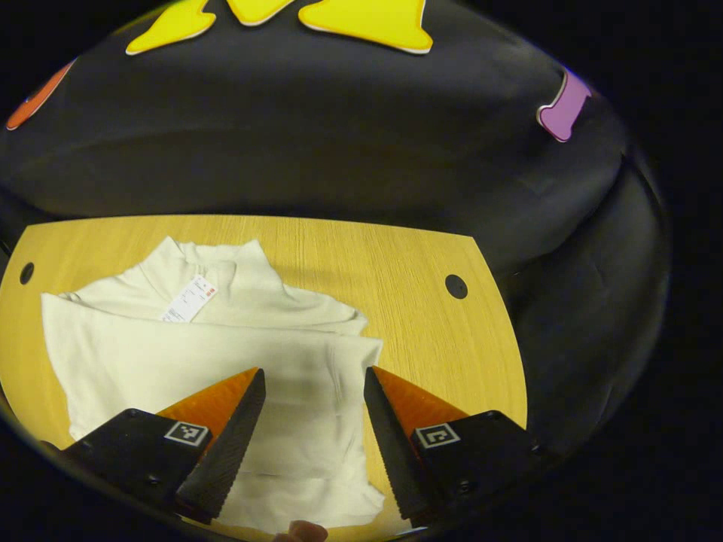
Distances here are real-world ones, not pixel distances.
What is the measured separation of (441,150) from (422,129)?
0.154 feet

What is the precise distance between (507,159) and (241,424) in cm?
45.8

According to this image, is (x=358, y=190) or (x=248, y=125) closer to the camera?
(x=248, y=125)

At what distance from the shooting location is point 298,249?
357 millimetres

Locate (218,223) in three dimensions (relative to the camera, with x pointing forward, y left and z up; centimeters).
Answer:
(31.9, 21.9, 8.7)

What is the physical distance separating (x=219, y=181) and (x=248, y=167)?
5.0 centimetres

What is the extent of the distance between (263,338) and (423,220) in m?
0.34

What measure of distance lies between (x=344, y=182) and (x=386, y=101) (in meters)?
0.14

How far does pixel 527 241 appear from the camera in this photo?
17.28 inches

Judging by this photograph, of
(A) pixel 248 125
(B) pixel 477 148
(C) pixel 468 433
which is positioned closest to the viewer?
(C) pixel 468 433

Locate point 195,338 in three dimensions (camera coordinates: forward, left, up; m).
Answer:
(0.235, 0.202, -0.096)

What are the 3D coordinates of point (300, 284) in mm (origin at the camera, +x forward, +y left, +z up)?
(334, 86, -21)

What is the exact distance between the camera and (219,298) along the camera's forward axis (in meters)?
0.27

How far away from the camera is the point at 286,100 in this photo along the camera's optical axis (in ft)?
0.61

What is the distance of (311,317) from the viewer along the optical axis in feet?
1.04

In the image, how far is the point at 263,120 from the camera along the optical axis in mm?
200

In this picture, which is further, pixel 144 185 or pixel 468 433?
pixel 144 185

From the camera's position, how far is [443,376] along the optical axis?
1.069 ft

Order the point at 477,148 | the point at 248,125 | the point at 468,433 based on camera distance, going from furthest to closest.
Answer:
the point at 477,148 → the point at 248,125 → the point at 468,433

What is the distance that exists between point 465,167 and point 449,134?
73mm

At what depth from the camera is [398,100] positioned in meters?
0.21

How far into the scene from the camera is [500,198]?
0.36m
